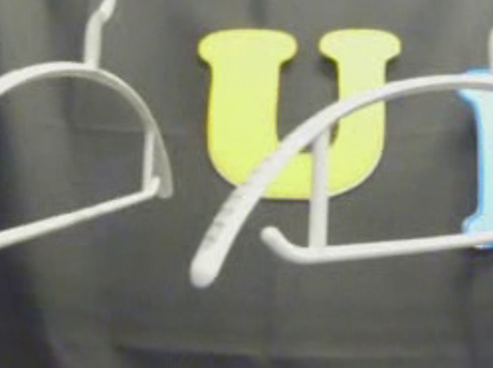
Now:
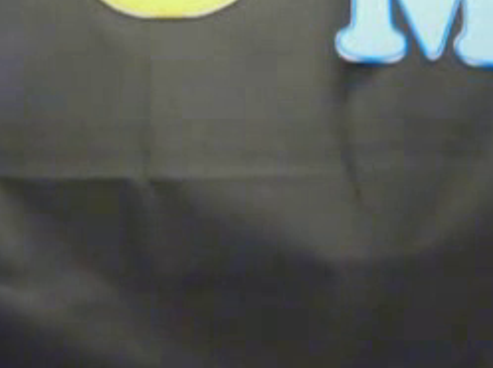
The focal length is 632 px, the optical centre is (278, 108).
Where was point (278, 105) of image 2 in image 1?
[401, 288]
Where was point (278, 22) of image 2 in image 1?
[402, 203]
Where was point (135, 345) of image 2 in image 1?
out of view
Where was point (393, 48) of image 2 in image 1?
out of view
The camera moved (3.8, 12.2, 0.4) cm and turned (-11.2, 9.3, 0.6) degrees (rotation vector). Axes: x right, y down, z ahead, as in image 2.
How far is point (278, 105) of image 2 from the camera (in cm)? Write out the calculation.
Match in image 1: (401, 288)
Lens distortion: too large to triangulate
Estimated depth ≈ 92.7 cm
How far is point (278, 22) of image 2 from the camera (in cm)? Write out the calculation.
Match in image 1: (402, 203)
Lens distortion: too large to triangulate
Estimated depth ≈ 94.5 cm
